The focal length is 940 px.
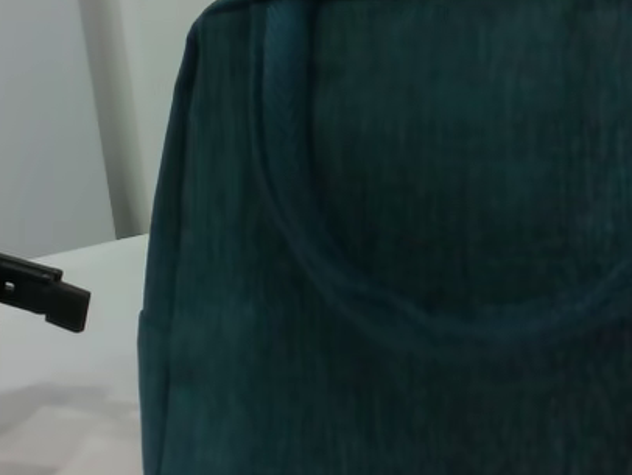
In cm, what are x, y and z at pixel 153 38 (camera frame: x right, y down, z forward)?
(-20.4, -25.0, 116.4)

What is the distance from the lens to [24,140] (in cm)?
133.1

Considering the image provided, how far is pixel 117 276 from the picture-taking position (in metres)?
0.674

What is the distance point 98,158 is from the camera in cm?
137.0

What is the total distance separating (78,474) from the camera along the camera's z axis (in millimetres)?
394

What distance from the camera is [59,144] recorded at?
134.8cm

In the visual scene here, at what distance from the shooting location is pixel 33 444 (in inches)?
16.72

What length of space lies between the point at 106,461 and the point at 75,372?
108 mm

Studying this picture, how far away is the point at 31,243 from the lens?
1.362 m

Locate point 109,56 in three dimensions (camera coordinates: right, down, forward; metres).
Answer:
(-0.286, -0.250, 1.284)

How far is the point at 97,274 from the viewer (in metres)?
0.681

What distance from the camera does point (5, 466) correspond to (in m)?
0.407

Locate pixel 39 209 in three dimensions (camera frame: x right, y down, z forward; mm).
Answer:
(-403, -41, 1357)
